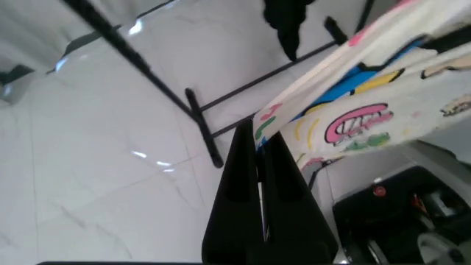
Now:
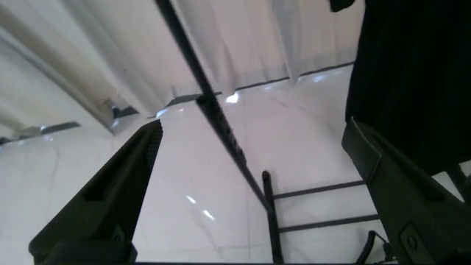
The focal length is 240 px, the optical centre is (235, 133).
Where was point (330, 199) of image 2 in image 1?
[251, 96]
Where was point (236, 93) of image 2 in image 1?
[138, 21]
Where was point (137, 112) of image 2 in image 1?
[31, 71]
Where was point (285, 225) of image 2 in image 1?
[216, 130]
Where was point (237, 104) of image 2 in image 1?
[143, 33]
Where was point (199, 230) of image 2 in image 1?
[140, 162]
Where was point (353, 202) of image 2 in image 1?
[270, 92]
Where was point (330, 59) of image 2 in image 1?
out of view
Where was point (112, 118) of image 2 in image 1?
[2, 85]
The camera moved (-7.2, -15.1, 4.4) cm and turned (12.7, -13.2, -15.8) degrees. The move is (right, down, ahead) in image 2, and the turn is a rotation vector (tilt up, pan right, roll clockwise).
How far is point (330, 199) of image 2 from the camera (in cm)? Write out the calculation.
Same point in image 1: (251, 96)
Lens distortion: small
Without the rotation = (251, 96) rotated by (-12.7, 13.2, 15.8) degrees = (310, 162)
Disparity in y = 162 - 199 = -37 px
Pixels from centre = 162 - 133 = 29 px
Depth = (focal length * move down - pixels from centre * move ahead) / disparity = (240 * (-15.1) - 29 * 4.4) / (-37) = (-3624 - 127.6) / (-37) = -3751.6 / (-37) = 101.4 cm
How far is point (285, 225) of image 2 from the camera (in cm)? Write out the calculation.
Same point in image 1: (216, 130)
Lens distortion: small
Without the rotation = (216, 130) rotated by (-12.7, 13.2, 15.8) degrees = (265, 186)
Disparity in y = 186 - 225 = -39 px
Pixels from centre = 186 - 133 = 53 px
Depth = (focal length * move down - pixels from centre * move ahead) / disparity = (240 * (-15.1) - 53 * 4.4) / (-39) = (-3624 - 233.2) / (-39) = -3857.2 / (-39) = 98.9 cm
